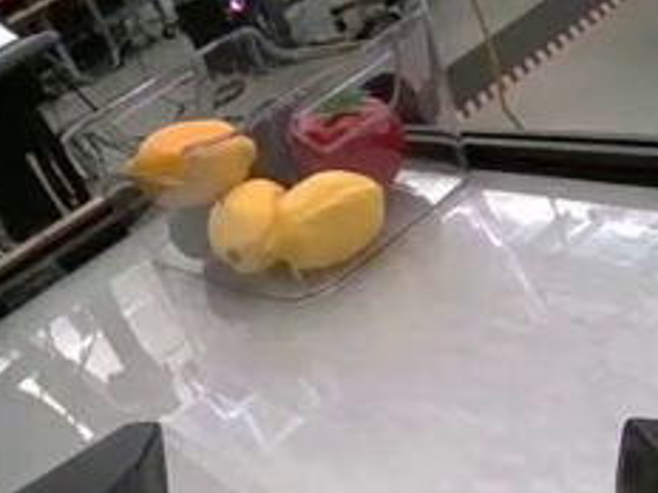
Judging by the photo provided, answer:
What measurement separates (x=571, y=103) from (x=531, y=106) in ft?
0.528

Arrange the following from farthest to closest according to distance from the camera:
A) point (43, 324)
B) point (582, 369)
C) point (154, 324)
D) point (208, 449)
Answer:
point (43, 324)
point (154, 324)
point (208, 449)
point (582, 369)

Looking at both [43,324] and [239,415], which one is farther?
[43,324]

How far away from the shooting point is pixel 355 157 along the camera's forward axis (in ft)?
1.858

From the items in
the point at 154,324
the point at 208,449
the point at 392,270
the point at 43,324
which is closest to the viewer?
the point at 208,449

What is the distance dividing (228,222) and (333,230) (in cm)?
6.9

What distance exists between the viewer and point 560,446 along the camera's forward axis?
0.327m

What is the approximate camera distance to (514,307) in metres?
0.421

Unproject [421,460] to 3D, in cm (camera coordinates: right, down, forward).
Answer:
(3.5, 8.2, 35.2)

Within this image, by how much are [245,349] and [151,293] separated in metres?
0.153

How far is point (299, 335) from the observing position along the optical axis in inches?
19.02

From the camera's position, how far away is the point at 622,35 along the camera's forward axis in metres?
3.505

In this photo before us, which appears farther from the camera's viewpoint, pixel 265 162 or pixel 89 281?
pixel 89 281

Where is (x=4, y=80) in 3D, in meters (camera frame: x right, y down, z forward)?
(-0.415, -0.211, 1.186)

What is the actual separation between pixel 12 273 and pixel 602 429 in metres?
0.561

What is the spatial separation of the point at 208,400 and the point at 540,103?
293.3cm

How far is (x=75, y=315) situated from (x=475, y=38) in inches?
143.42

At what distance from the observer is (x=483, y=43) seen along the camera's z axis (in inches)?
153.92

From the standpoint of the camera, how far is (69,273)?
74.5cm

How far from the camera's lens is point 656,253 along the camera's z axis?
0.410 meters

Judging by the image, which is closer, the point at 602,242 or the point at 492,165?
the point at 602,242

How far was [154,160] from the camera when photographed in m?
0.570

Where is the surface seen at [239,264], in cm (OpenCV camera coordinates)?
(-5.3, 1.1, 55.1)
